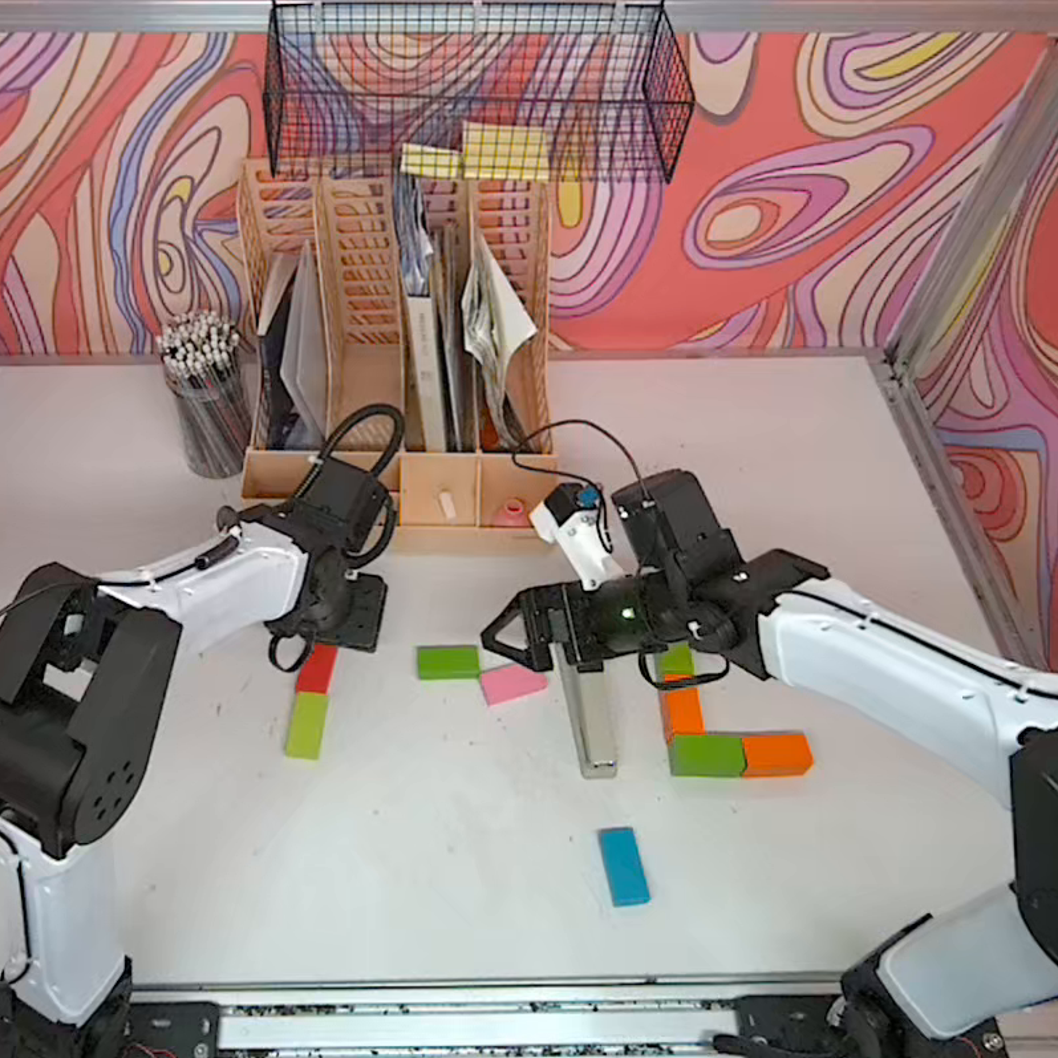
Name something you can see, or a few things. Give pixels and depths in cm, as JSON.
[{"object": "dark green block near organizer", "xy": [690, 757], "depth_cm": 90.2}, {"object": "green block", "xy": [449, 660], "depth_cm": 94.8}, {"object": "pink wooden block", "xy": [501, 686], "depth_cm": 94.0}, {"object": "black white stapler", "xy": [591, 692], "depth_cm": 90.6}, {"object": "beige desk organizer", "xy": [408, 323], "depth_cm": 87.5}, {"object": "teal block", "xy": [624, 870], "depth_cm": 83.2}]
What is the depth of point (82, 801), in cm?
49.3
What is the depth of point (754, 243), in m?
1.149
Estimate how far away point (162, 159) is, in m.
1.060
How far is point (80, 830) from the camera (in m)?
0.495
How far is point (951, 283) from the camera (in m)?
1.169
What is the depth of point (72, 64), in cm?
97.5
